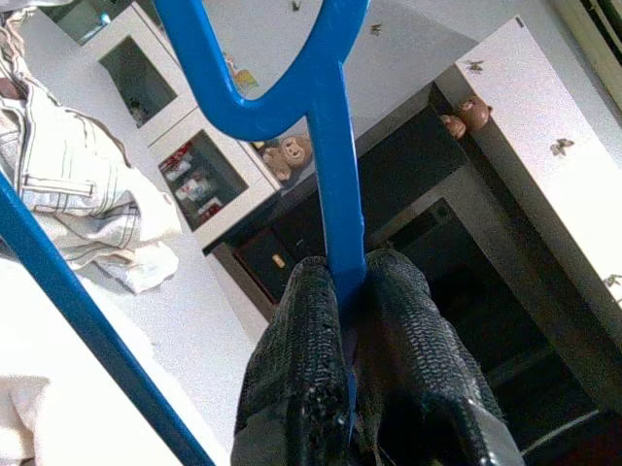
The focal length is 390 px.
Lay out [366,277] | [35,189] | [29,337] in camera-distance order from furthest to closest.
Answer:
[35,189] → [29,337] → [366,277]

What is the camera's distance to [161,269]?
0.564 m

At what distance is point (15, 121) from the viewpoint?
39.6cm

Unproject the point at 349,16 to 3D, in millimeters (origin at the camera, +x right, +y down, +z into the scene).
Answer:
(7, -39, 70)

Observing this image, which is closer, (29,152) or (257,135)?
(257,135)

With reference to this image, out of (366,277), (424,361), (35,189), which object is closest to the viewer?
(424,361)

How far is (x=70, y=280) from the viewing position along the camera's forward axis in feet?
0.265

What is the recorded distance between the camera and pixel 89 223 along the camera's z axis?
0.400m

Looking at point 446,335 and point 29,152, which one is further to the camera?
point 29,152

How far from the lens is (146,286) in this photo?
1.724 feet

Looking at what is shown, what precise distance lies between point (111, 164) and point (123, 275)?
14.7 cm

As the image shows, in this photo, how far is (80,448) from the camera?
0.193m

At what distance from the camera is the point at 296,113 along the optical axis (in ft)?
0.245

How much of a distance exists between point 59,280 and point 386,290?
67mm

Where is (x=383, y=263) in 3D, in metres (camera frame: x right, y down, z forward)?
(0.016, 0.008, 0.086)

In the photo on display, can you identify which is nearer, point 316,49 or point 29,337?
point 316,49

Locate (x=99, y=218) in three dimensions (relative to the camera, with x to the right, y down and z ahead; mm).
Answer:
(-217, -11, 403)

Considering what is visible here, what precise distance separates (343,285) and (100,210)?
38.0cm

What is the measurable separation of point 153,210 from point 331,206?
0.397 m

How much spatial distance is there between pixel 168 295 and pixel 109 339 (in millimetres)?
535

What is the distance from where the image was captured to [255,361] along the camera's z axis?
0.222 feet

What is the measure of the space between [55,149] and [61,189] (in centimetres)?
3.9

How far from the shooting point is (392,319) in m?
0.068
